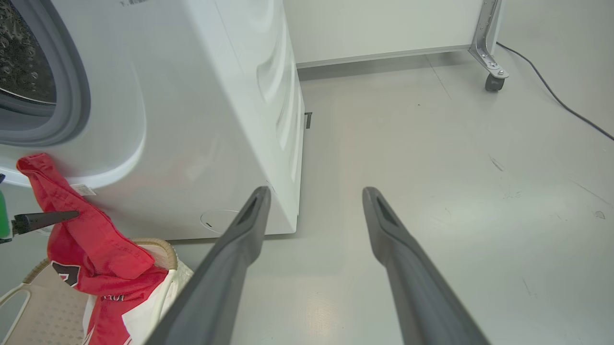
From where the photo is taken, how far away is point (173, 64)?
201 mm

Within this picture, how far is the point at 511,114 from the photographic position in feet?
1.92

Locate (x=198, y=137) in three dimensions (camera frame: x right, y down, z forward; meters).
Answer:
(-0.117, -0.058, 0.264)

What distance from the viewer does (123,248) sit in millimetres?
351

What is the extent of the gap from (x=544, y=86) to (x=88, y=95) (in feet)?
3.34

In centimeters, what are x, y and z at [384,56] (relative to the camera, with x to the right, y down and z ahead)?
(26.6, -43.4, 75.6)

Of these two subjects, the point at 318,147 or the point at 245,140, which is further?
the point at 318,147

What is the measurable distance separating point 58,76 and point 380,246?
1.089 feet

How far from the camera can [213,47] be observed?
20.1cm

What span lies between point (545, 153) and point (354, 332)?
56.7 cm

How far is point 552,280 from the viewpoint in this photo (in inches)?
13.62

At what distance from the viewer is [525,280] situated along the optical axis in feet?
1.17

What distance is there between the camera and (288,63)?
54.3 cm

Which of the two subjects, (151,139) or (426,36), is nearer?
(151,139)

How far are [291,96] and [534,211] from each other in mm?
546

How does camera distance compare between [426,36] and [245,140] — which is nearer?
[245,140]

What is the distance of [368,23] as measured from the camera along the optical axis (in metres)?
0.69
